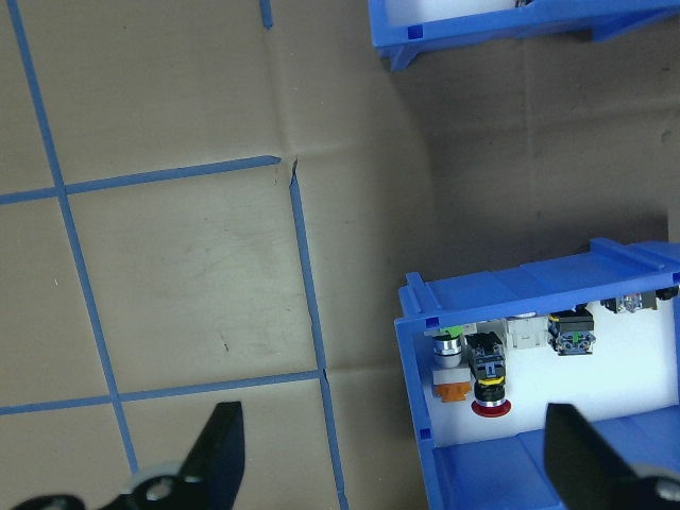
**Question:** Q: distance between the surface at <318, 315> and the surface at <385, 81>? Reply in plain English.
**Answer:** Around 24.3cm, point to point.

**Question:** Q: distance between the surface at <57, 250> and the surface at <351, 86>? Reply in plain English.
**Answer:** Around 34.5cm, point to point.

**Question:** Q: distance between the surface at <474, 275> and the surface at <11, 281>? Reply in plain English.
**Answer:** Around 48.5cm, point to point.

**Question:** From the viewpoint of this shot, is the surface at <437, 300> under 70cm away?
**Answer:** Yes.

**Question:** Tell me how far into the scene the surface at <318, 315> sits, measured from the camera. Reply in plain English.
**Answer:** The depth is 51.8cm.

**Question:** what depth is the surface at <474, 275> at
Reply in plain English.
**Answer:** Roughly 49.1cm from the viewpoint.

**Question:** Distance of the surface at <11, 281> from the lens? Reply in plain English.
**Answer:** 52.1cm or so.

